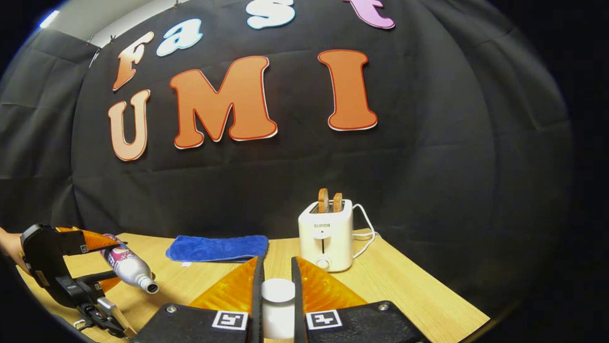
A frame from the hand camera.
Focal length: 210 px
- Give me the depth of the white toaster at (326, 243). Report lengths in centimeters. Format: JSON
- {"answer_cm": 41.5}
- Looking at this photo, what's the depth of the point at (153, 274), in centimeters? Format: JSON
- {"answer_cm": 36.9}
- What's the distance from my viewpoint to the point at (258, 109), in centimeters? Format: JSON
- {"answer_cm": 57.6}
